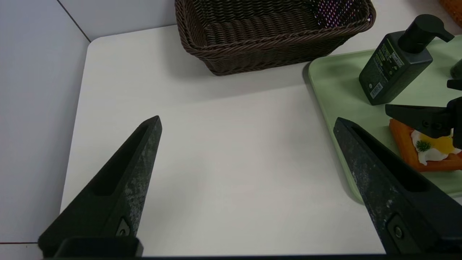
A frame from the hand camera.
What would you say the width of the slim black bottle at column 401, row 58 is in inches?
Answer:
2.7
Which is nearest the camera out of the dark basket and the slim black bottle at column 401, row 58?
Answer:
slim black bottle
